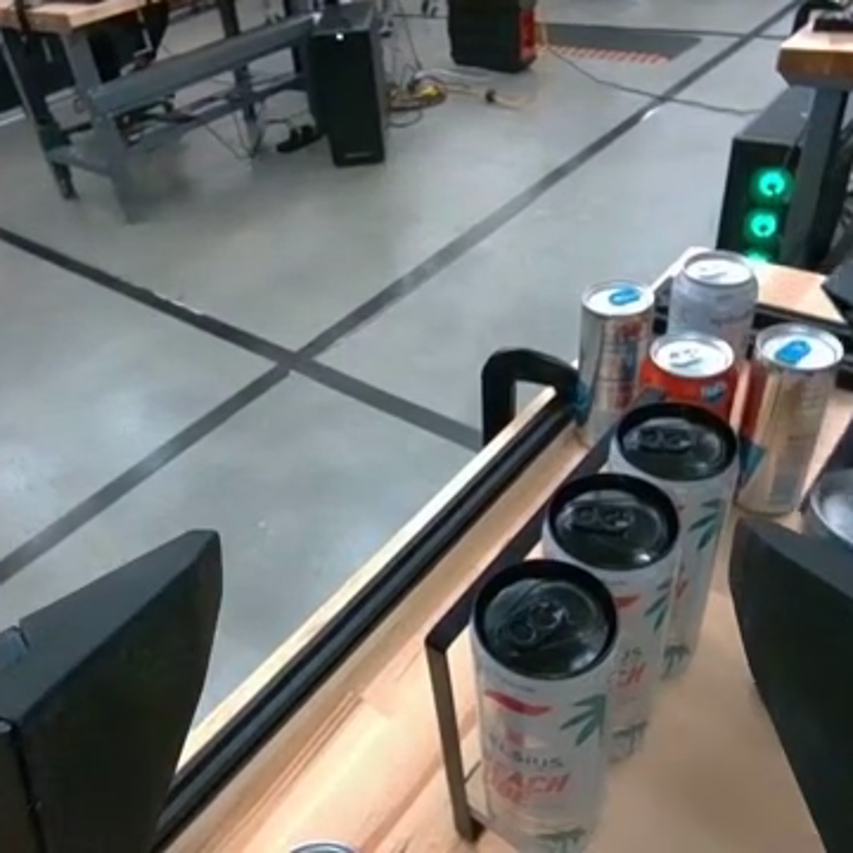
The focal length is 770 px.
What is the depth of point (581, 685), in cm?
27.5
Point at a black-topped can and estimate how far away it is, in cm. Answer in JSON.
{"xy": [676, 441], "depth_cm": 35.7}
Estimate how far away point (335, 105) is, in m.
3.427
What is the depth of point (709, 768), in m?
0.394
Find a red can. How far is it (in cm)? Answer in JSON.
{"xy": [693, 363], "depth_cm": 51.9}
